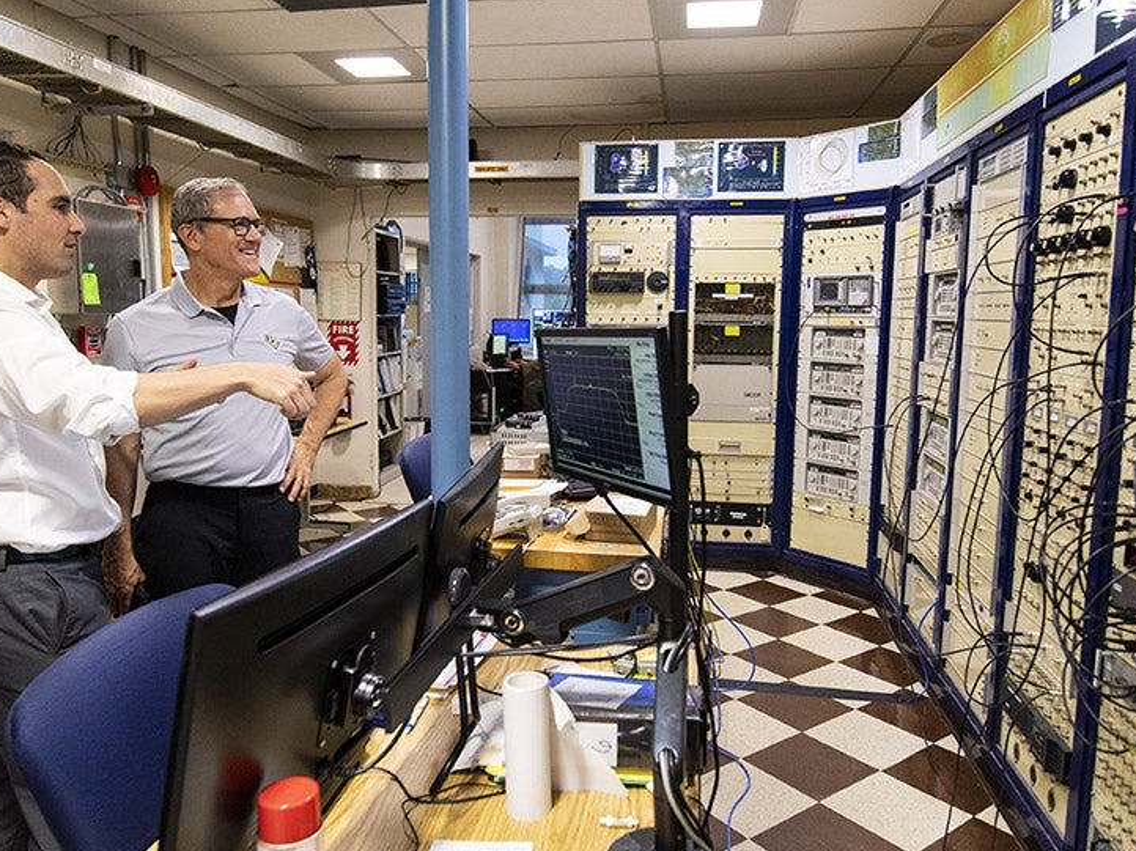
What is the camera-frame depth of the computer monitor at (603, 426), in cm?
158.9
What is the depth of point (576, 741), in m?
1.20
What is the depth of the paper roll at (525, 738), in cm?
114.1
